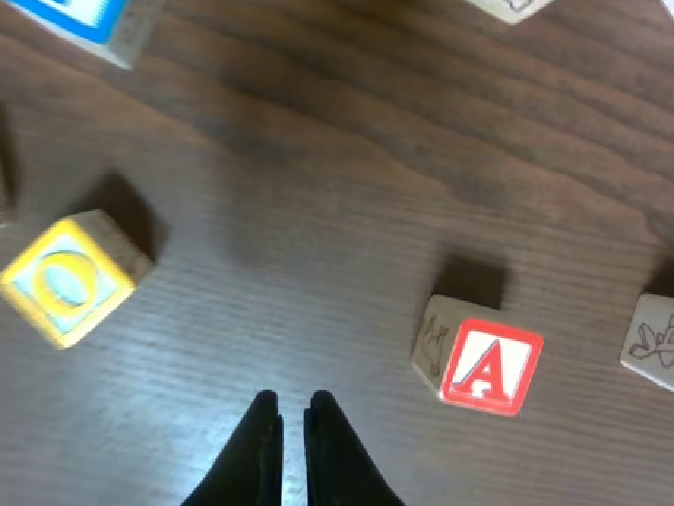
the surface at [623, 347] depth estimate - 204 mm
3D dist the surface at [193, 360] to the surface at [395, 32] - 139 mm
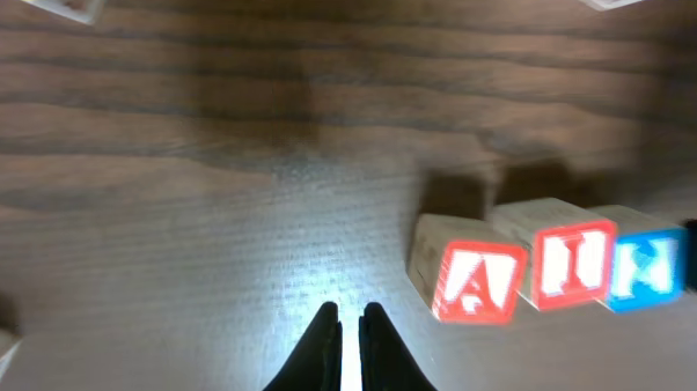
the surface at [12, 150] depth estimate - 123 mm
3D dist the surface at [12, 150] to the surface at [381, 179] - 127 mm
